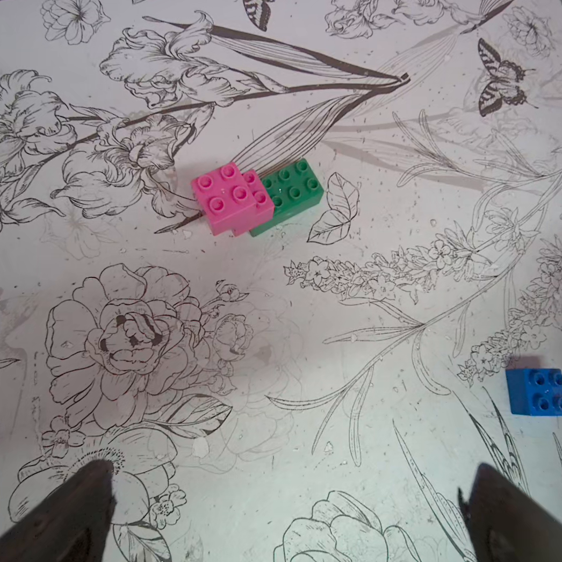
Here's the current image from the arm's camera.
**Question:** how far forward must the claw go to be level with the green brick at (293, 186)
**Answer:** 0.216m

**Question:** Per the end effector's camera, does it need to go up or down to point at the green brick at (293, 186)?
**Answer:** up

